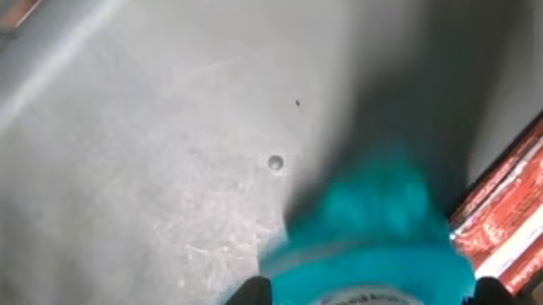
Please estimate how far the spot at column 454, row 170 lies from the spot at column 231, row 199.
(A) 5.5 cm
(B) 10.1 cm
B
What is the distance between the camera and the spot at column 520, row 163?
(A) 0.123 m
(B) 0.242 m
B
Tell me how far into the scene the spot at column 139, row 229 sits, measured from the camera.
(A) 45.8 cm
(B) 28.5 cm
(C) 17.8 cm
B
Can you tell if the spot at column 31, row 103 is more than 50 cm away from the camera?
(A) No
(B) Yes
A
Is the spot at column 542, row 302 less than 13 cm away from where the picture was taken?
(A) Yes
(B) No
B
